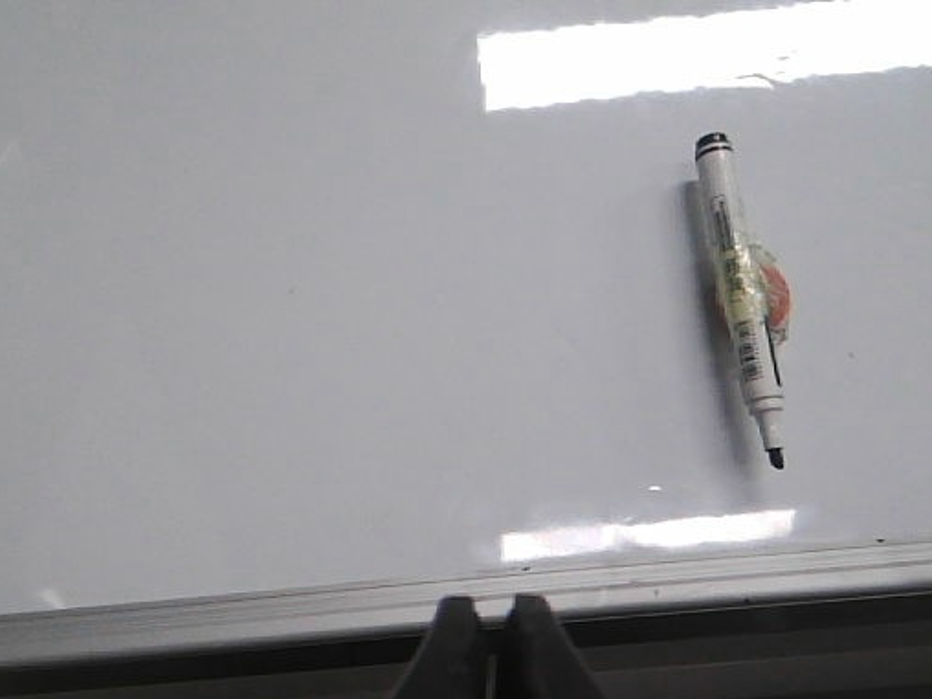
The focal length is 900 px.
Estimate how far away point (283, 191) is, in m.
0.376
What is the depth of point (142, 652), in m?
0.328
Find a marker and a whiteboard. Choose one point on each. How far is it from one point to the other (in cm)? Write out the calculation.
Marker: at (742, 292), depth ~ 34.9 cm
Whiteboard: at (314, 294), depth ~ 36.6 cm
Gap across the image ~ 16.8 cm
Depth gap = 36.6 - 34.9 = 1.7 cm
Total distance = sqrt(gap across the image**2 + depth gap**2) = sqrt(16.8**2 + 1.7**2) = 16.9 cm
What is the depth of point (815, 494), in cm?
35.4
